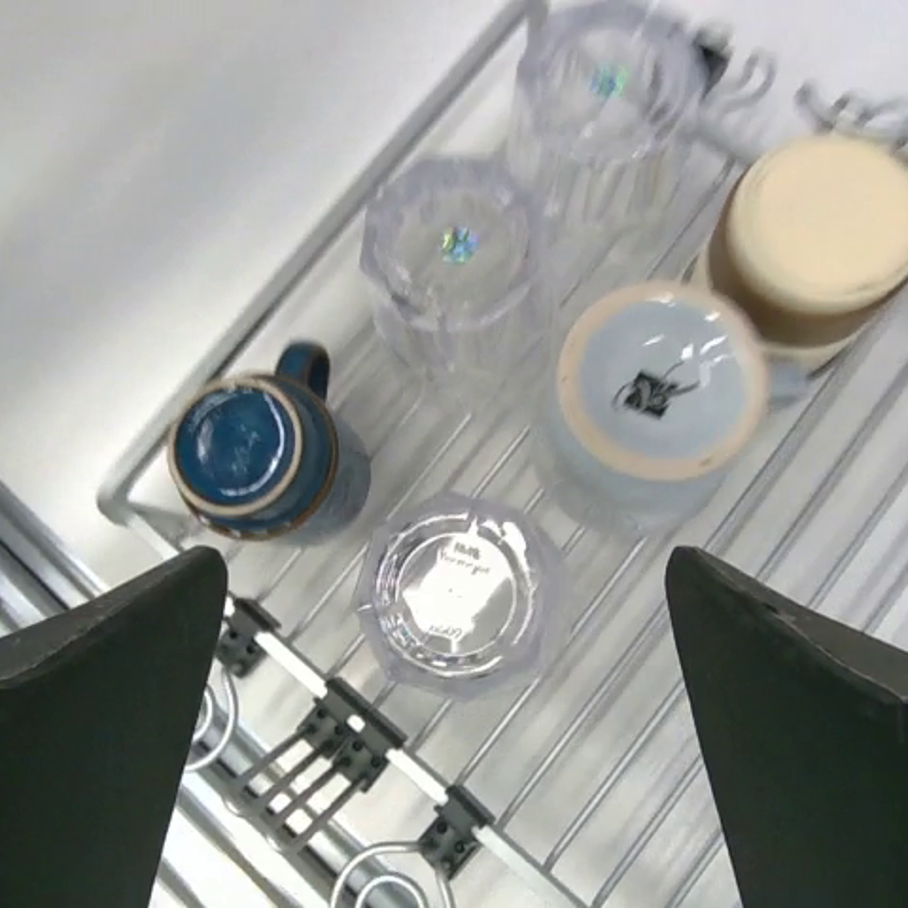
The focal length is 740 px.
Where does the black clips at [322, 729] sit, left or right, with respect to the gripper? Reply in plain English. Measured against the claw, the black clips at [322, 729] lies left.
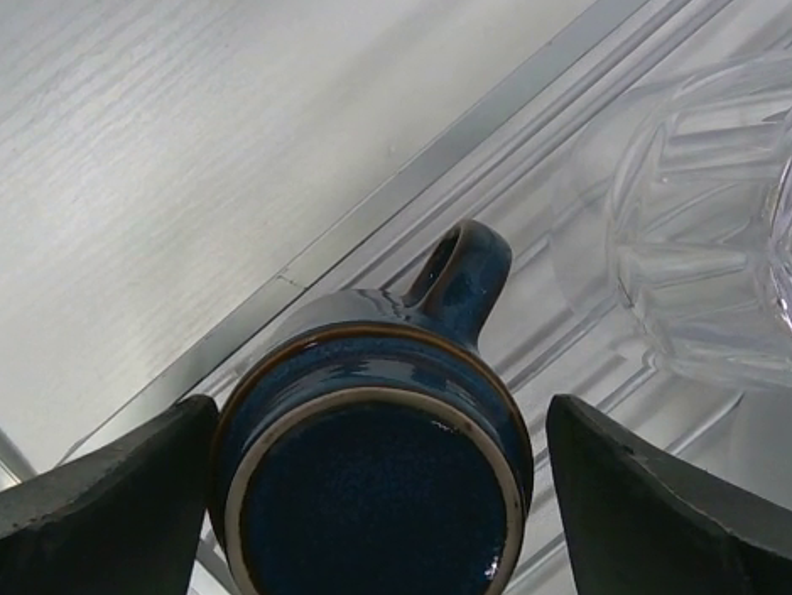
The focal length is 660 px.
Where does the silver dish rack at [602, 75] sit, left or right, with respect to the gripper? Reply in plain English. Measured against the claw, the silver dish rack at [602, 75] lies right.
